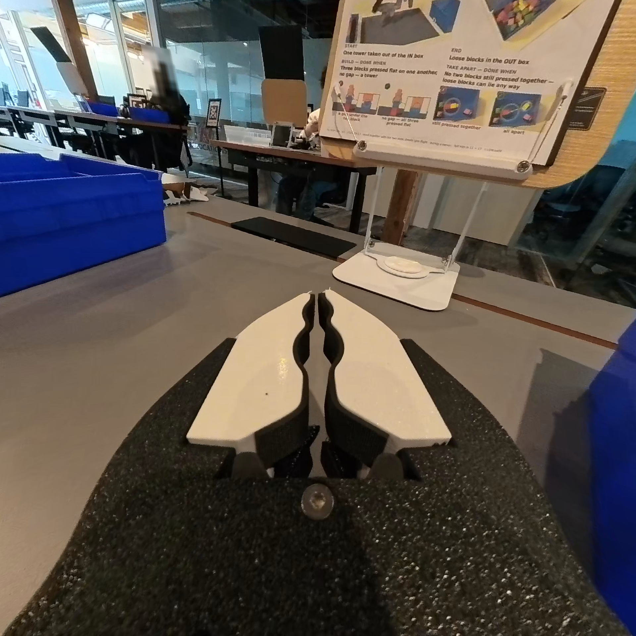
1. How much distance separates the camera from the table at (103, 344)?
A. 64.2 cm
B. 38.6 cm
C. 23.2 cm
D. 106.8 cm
C
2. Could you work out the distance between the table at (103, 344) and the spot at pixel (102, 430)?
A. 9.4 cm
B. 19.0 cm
A
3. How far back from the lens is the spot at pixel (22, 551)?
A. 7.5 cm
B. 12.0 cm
B
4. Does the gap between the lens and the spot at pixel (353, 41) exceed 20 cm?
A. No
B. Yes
B
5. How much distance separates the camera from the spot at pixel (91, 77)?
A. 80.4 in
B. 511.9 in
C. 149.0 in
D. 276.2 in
C
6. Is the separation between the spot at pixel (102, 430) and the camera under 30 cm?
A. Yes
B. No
A
